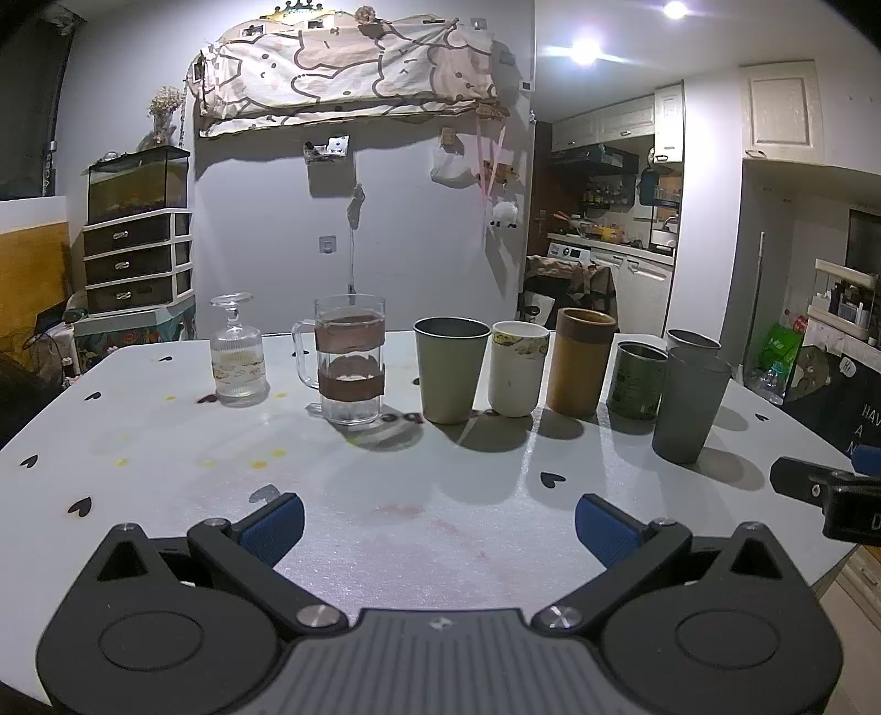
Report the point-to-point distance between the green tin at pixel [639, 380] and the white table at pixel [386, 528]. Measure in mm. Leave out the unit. 354
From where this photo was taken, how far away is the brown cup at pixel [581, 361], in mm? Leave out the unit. 451
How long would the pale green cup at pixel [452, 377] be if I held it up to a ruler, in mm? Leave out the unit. 122
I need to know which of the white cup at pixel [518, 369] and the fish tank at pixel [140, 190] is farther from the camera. fish tank
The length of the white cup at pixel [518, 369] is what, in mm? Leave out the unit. 110
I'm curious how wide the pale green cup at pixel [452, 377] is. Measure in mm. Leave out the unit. 64
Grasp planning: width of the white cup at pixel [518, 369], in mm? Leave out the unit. 60
